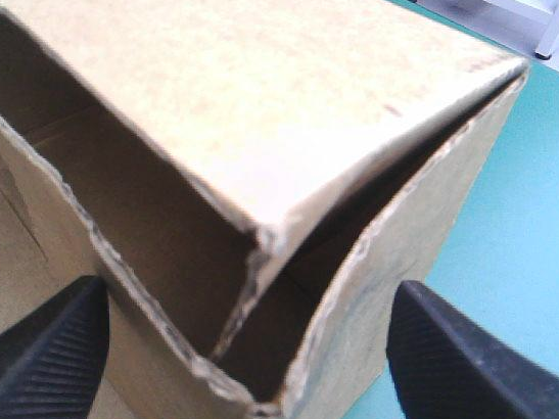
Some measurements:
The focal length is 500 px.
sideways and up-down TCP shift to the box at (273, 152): Right: 0.4 cm, then up: 4.3 cm
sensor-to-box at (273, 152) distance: 10.1 cm
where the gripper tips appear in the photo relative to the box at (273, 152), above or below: Below
